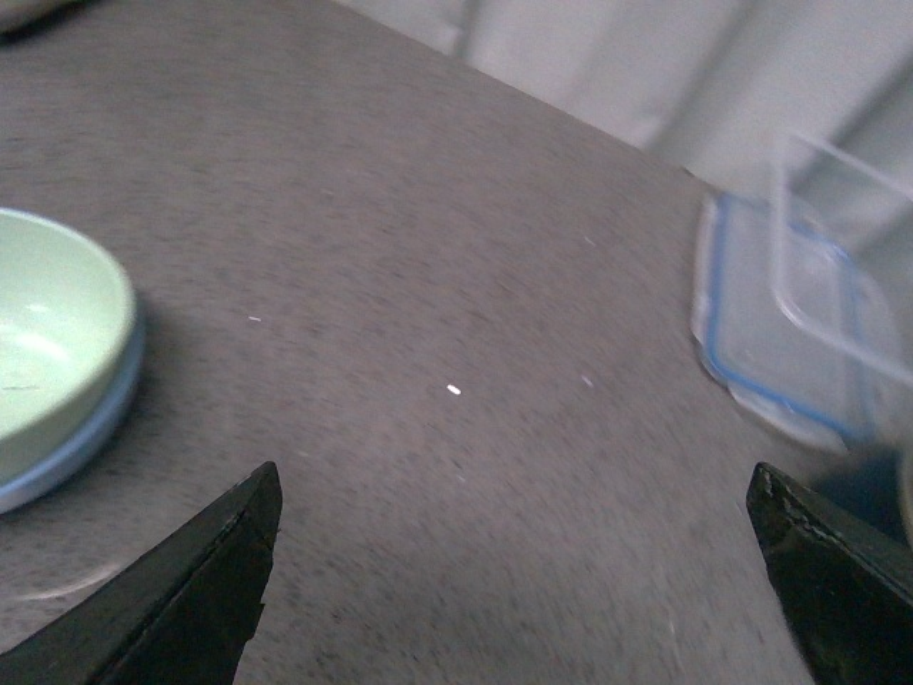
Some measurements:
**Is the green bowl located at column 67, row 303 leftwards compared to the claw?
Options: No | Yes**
Yes

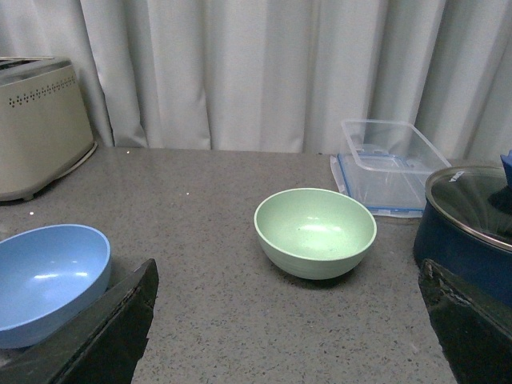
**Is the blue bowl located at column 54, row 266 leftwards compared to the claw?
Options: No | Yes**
Yes

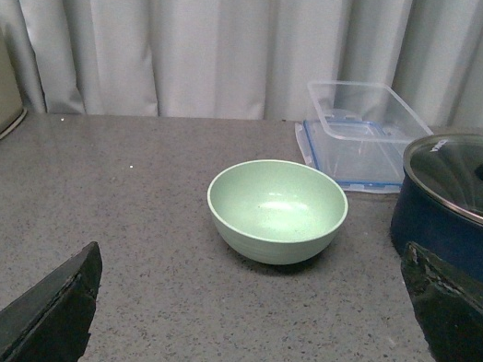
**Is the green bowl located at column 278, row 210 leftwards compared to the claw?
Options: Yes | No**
No

